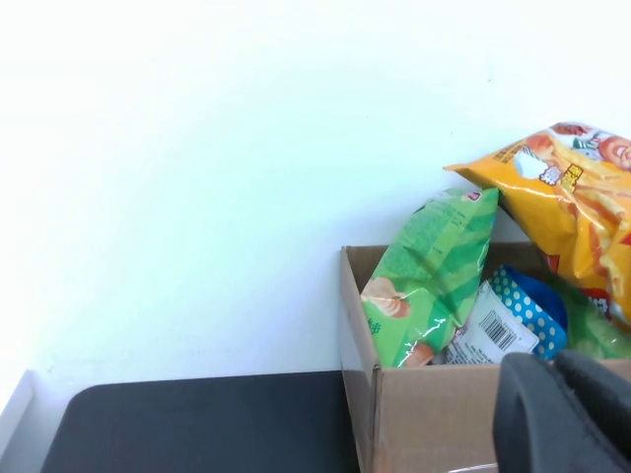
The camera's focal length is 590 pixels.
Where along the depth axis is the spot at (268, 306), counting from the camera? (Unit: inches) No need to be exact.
Approx. 24 in
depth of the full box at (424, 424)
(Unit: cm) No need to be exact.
Approx. 43 cm
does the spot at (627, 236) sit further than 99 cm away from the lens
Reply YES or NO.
NO
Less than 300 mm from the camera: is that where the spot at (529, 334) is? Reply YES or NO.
NO
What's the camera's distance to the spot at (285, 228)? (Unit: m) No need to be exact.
Approx. 0.58 m
